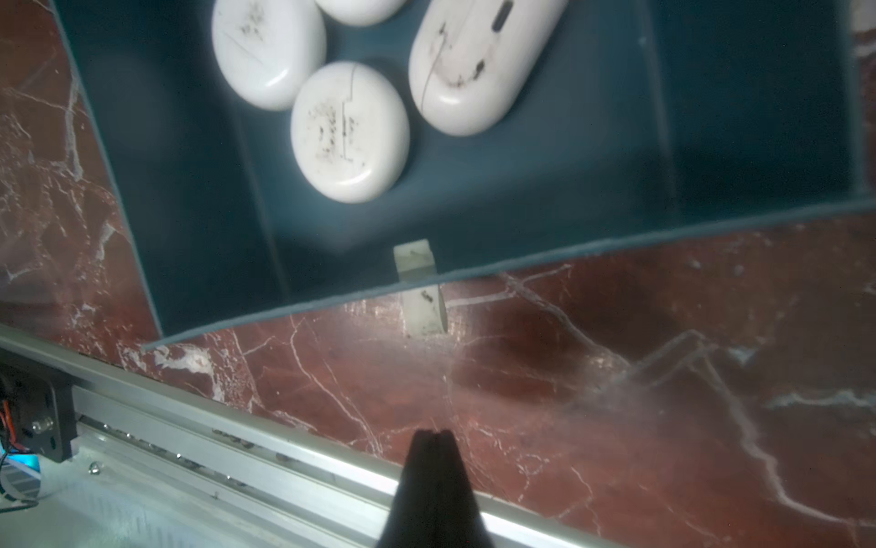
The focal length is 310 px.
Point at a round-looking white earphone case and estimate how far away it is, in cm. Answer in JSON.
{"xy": [351, 130], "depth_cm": 12.0}
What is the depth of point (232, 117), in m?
0.15
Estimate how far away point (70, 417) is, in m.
0.24
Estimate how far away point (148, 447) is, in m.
0.23
